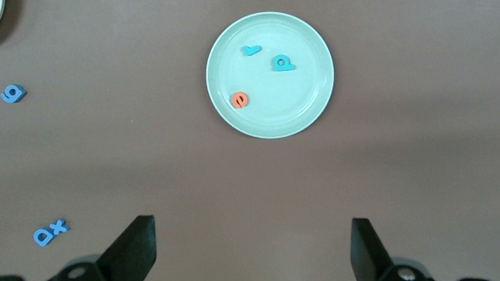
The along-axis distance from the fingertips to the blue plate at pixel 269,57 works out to 0.381 metres.
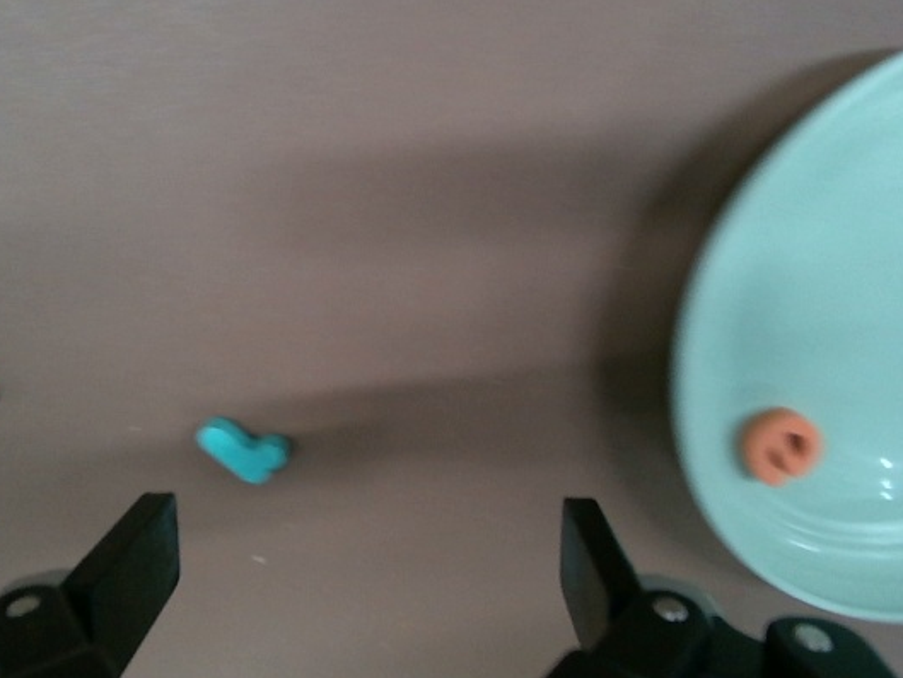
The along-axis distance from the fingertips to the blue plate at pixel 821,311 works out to 0.056 metres.
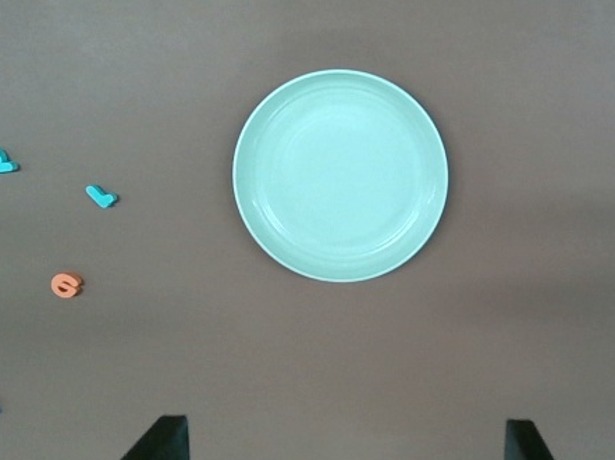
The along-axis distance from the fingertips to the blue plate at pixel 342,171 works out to 0.363 metres.
